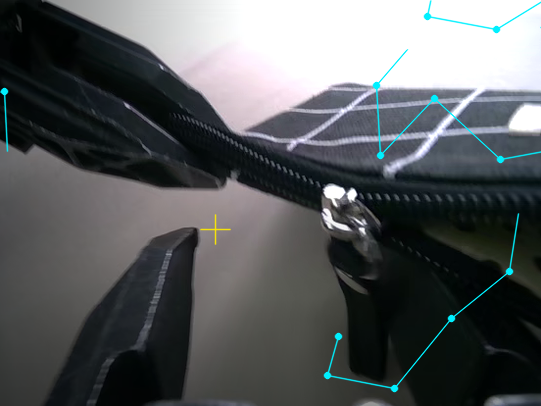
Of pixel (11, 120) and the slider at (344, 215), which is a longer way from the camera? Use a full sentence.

Checking pixel (11, 120) against the slider at (344, 215), the farther from the camera turns out to be pixel (11, 120).

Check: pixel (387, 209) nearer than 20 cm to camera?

Yes.

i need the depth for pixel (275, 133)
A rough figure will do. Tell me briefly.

The scene depth at pixel (275, 133) is 11 cm.

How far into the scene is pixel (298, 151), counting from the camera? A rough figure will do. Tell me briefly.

The scene depth at pixel (298, 151) is 9 cm.

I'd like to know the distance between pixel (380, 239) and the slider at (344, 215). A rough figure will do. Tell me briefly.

Pixel (380, 239) and the slider at (344, 215) are 1 cm apart.

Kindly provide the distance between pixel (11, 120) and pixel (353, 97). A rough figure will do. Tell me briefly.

The 3D distance between pixel (11, 120) and pixel (353, 97) comes to 10 cm.

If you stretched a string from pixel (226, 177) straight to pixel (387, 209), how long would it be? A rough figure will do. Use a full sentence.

The segment joining pixel (226, 177) and pixel (387, 209) has a length of 5 cm.

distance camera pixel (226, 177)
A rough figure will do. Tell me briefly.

In camera coordinates, pixel (226, 177) has a depth of 11 cm.

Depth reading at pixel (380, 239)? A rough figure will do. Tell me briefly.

Pixel (380, 239) lies at roughly 8 cm from the camera.

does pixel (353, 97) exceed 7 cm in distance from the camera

Yes.

